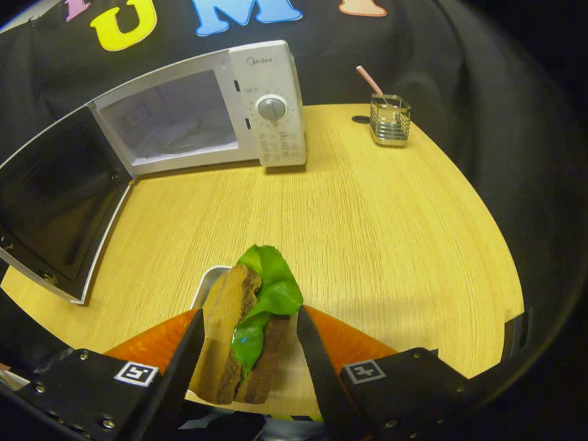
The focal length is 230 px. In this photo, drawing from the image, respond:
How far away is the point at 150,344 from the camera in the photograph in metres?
0.081

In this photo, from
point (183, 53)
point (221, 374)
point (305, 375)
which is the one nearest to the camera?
point (221, 374)

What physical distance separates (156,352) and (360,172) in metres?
0.386

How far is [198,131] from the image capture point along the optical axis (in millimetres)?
396

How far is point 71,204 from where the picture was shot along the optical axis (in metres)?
0.239

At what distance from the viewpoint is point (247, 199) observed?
35.8 centimetres

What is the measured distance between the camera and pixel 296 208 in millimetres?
336

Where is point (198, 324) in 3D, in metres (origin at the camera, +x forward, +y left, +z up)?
(0.115, 0.053, -0.070)

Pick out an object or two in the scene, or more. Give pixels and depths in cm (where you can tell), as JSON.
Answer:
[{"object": "metal wire holder", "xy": [390, 120]}, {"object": "white microwave", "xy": [274, 108], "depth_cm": 29.2}, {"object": "wooden table", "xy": [374, 240], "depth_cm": 28.8}]

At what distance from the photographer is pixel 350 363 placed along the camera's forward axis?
80mm

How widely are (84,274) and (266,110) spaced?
0.395 m

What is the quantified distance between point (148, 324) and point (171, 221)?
7.52 inches

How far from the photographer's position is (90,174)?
292 millimetres

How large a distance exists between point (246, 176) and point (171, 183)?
159 mm

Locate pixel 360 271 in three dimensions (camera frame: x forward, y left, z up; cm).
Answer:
(26.2, -8.0, -6.7)

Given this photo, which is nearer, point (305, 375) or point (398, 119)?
point (305, 375)

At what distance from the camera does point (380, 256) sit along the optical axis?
27.2 centimetres

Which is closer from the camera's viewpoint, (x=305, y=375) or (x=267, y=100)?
(x=305, y=375)
